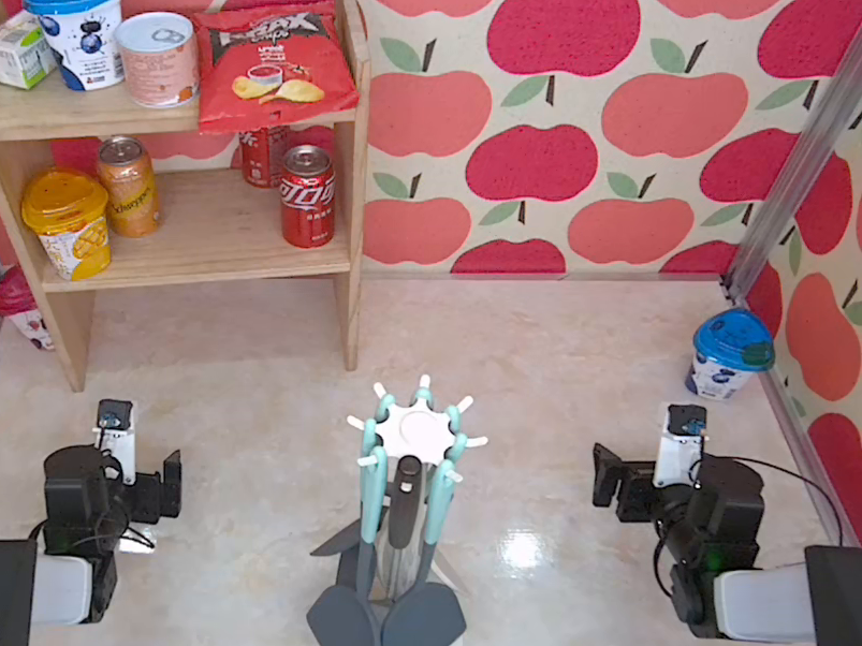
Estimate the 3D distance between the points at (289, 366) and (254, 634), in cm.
38.9
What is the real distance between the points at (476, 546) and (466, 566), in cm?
2.6
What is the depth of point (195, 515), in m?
0.983
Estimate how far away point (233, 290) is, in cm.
121.4
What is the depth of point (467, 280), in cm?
125.9
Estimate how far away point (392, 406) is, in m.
0.592
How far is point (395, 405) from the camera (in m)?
0.593
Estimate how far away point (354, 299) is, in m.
1.008
